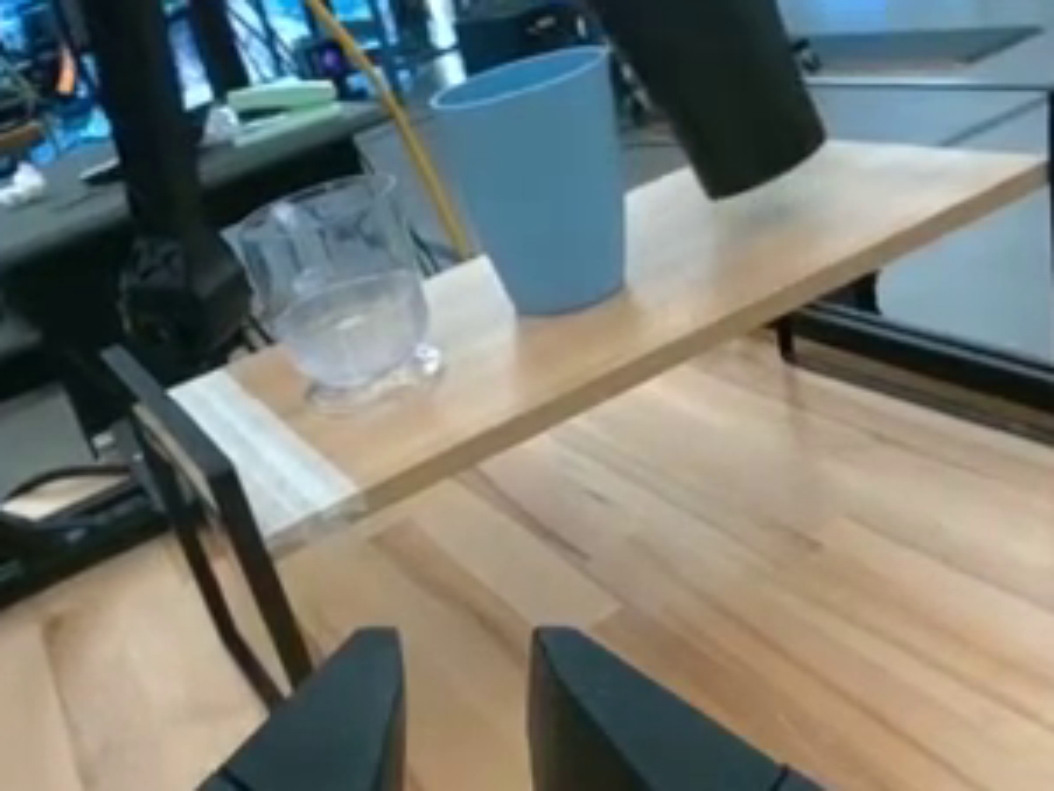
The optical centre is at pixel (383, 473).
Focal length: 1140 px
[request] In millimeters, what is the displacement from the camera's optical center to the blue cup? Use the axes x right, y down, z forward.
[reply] [70, -130, 487]
